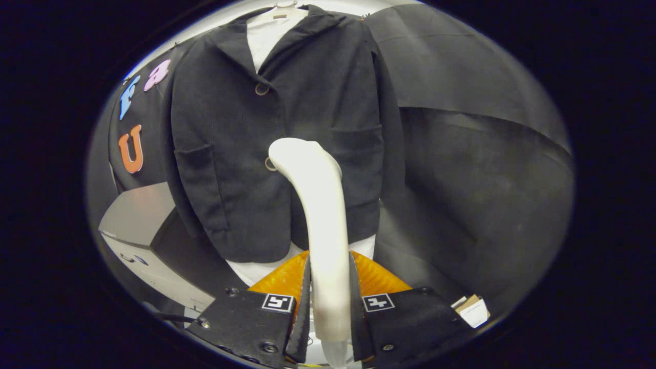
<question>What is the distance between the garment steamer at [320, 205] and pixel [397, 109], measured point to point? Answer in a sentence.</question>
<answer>The real-world distance between the garment steamer at [320, 205] and pixel [397, 109] is approximately 22.8 cm.</answer>
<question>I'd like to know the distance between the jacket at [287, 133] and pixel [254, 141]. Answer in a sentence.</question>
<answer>In the real scene, the jacket at [287, 133] and pixel [254, 141] are separated by 4.3 cm, point to point.</answer>
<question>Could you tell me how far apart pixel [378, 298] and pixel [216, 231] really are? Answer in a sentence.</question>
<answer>The straight-line distance between pixel [378, 298] and pixel [216, 231] is 25.6 cm.</answer>
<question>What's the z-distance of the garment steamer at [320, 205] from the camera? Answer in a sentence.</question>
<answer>The estimated depth of the garment steamer at [320, 205] from the camera is 12.9 cm.</answer>
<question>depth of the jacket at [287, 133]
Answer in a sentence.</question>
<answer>The range from the camera to the jacket at [287, 133] is 18.9 cm.</answer>
